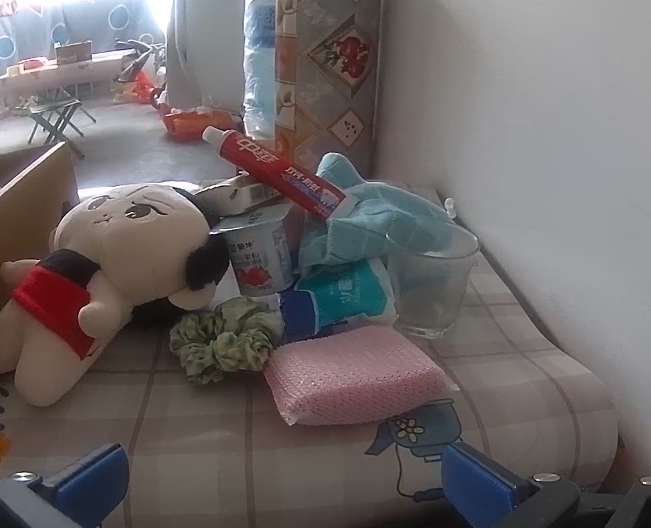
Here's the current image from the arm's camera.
What's the depth of the spot at (x=65, y=209) in this frame? (Unit: centimetres)
50.5 cm.
How long would a straight line from the spot at (x=638, y=498) to the spot at (x=160, y=160) be? (Unit: centimetres)
231.4 cm.
I'm trying to tell which is farther from the camera, the spot at (x=95, y=483) or the spot at (x=462, y=154).
The spot at (x=462, y=154).
what depth is the spot at (x=193, y=34) at
(Unit: centimetres)
245.6 cm.
Depth of the spot at (x=638, y=498) from the viewer? (Unit: centimetres)
7.2 cm.
How much depth separates the spot at (x=444, y=108) from the spot at (x=160, y=160)? (Unit: centimetres)
149.1 cm.
Please estimate how far the spot at (x=193, y=34) lies from the spot at (x=95, y=483). (Unit: centimetres)
279.6 cm.
Between the spot at (x=65, y=209) and the spot at (x=444, y=108), how far is it? (Unit: centimetres)
52.3 cm.
